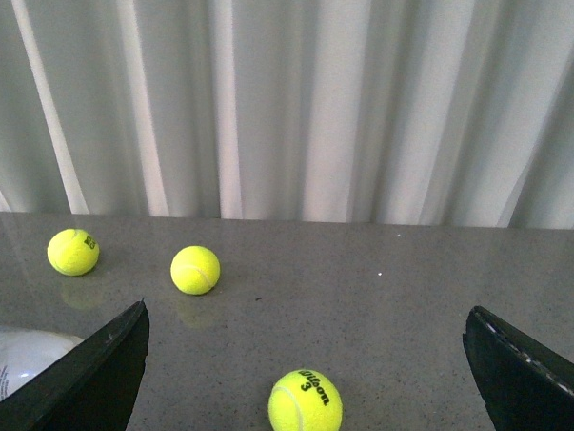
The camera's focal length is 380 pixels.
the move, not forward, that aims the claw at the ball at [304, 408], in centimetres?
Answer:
Right 2.1 centimetres; down 22.4 centimetres
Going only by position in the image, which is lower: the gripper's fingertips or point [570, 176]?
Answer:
The gripper's fingertips
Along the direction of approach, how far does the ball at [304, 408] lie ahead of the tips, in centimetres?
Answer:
12.7 centimetres
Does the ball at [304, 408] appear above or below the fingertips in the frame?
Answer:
Below
